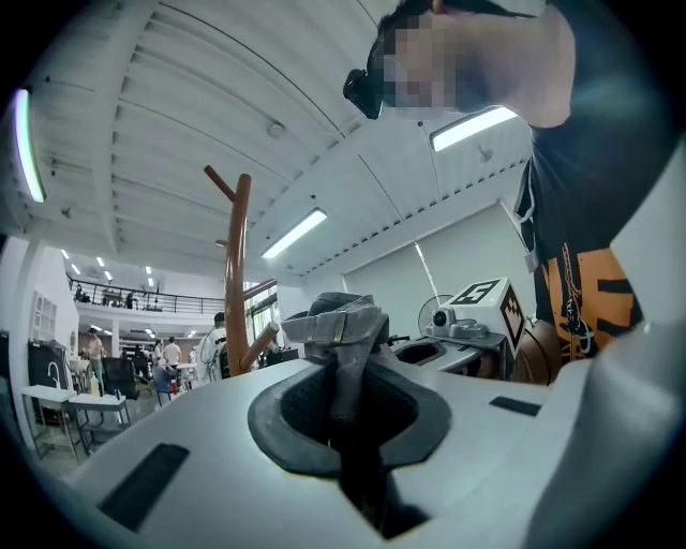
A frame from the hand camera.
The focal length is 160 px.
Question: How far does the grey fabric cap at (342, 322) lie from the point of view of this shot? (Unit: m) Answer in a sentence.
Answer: Judging by eye, the grey fabric cap at (342, 322) is 0.10 metres from the camera.

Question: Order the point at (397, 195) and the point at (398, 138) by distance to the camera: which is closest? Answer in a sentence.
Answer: Depth-wise, of the point at (397, 195) and the point at (398, 138), the nearer is the point at (398, 138).

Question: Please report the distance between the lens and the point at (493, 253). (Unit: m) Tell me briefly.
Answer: The depth of the point at (493, 253) is 2.18 metres.

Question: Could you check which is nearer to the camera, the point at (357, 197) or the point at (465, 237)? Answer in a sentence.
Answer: Comparing the point at (357, 197) with the point at (465, 237), the nearer to the camera is the point at (357, 197).

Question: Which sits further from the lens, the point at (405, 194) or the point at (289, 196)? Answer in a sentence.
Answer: When the point at (289, 196) and the point at (405, 194) are compared by camera distance, the farther is the point at (405, 194).

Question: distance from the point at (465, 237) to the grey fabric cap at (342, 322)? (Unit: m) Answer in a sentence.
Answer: distance from the point at (465, 237) to the grey fabric cap at (342, 322) is roughly 3.25 metres

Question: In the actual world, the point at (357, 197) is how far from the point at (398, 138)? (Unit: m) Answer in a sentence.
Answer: A straight line from the point at (357, 197) to the point at (398, 138) would be 0.91 metres long.

